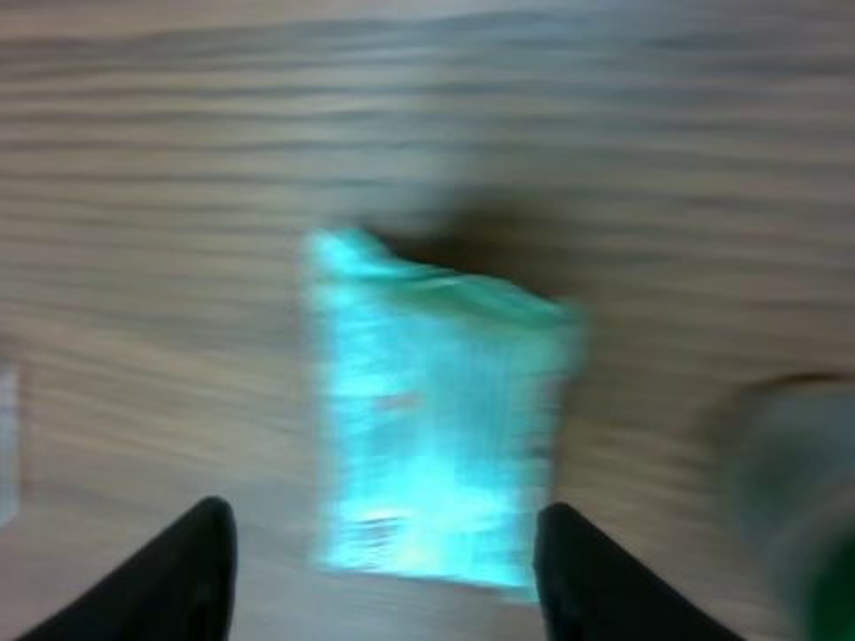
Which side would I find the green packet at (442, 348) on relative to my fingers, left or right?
My answer: right.
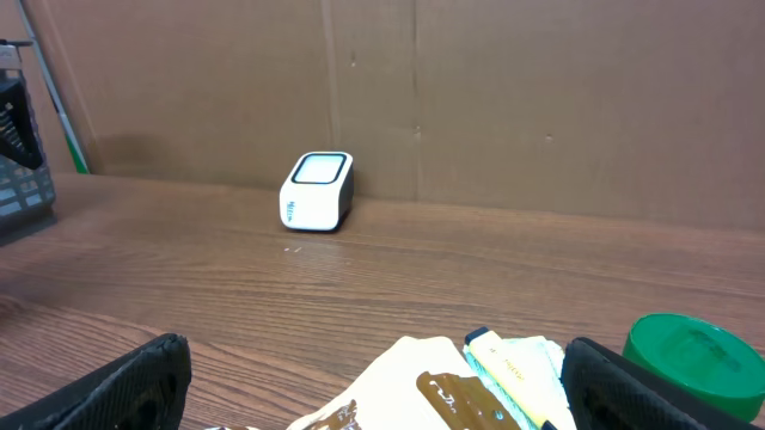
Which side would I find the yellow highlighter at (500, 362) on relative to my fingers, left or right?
My answer: right.
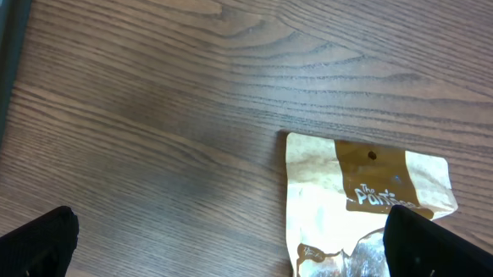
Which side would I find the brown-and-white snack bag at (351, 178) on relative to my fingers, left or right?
My answer: right.
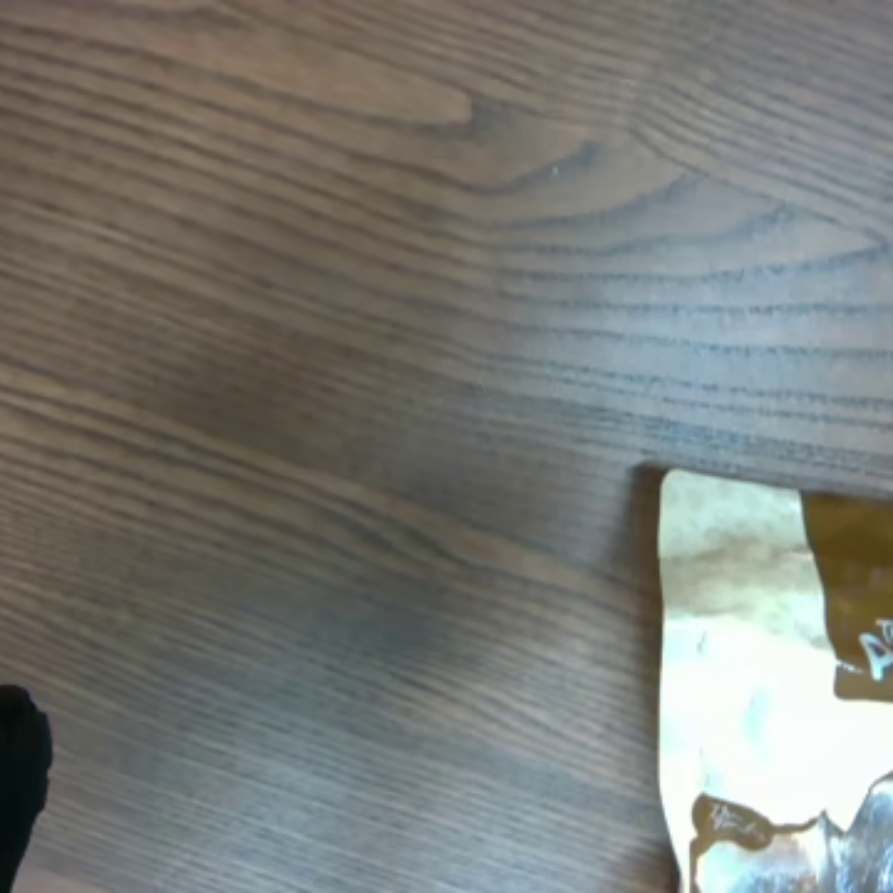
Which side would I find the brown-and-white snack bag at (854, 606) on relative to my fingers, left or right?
My answer: right.
